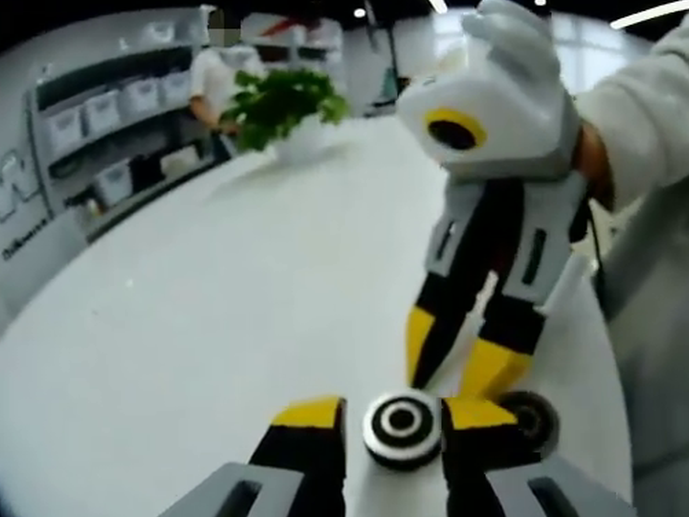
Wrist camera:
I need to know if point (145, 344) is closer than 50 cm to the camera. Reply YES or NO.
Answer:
YES
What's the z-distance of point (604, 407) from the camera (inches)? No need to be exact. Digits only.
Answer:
4
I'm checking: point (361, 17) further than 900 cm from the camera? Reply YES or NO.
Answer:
NO
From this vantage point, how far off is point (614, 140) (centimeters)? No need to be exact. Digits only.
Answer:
11
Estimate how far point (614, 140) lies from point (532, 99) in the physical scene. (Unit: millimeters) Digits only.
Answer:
85
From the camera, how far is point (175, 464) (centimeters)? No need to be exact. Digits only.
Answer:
13
